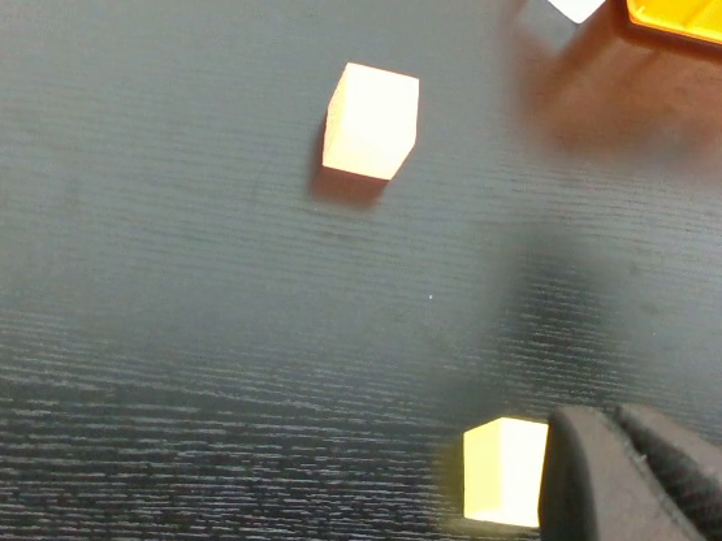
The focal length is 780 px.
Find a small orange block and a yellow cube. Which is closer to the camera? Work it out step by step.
Small orange block: pixel (374, 105), depth ≈ 37.9 cm
Yellow cube: pixel (506, 449), depth ≈ 32.7 cm
Depths: 32.7 < 37.9
Closer: yellow cube
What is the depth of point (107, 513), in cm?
8.0
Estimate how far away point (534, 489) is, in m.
0.322
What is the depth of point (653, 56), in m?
0.494
